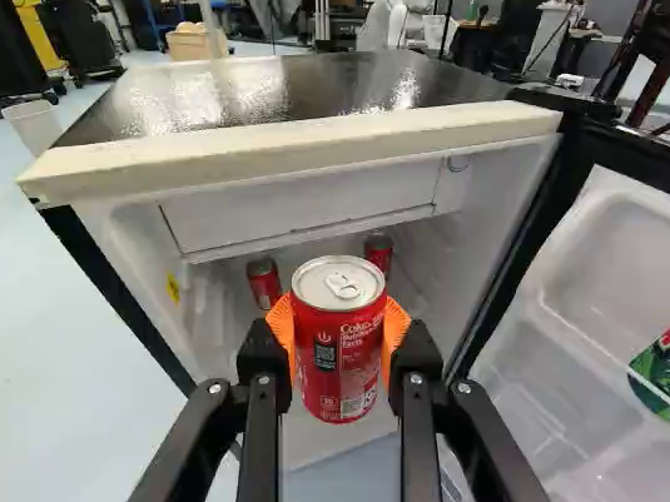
Between the spot at pixel <24, 266> and the spot at pixel <256, 397>, the one closer to the camera is the spot at pixel <256, 397>.
Between the spot at pixel <38, 286> and the spot at pixel <649, 51>, the one closer to the camera is the spot at pixel <38, 286>.
Between the spot at pixel <460, 423> and the spot at pixel <597, 192>, the one closer to the camera is the spot at pixel <460, 423>.
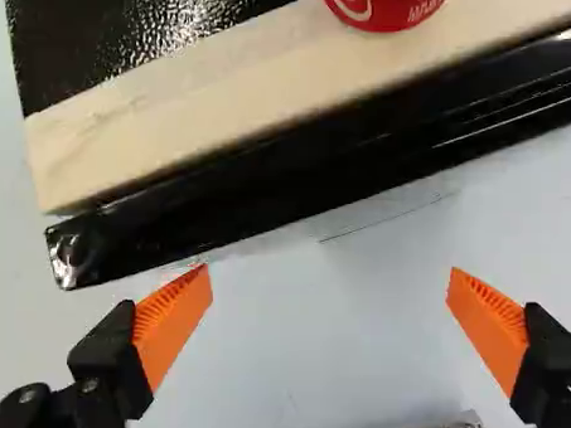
Between the spot at pixel <391, 327> and the spot at pixel <334, 91>, the one closer to the camera is the spot at pixel <334, 91>.
Between the spot at pixel <392, 405> and the spot at pixel <419, 19>, the one closer to the camera is the spot at pixel <419, 19>.
Between the spot at pixel <5, 57> and the spot at pixel <107, 71>, the one closer to the camera is the spot at pixel <107, 71>.
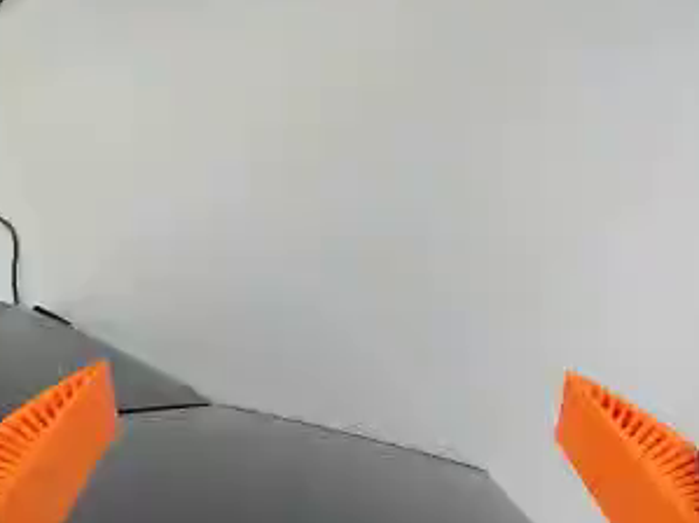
Between the spot at pixel <548, 402> and the spot at pixel <122, 199>, the one closer to the camera is the spot at pixel <548, 402>.
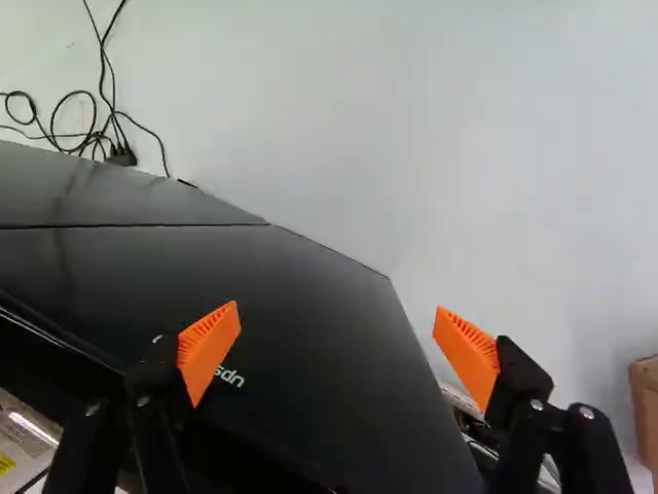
Between the spot at pixel <443, 294> and the spot at pixel <121, 243>, the one closer to the camera is the spot at pixel <121, 243>.
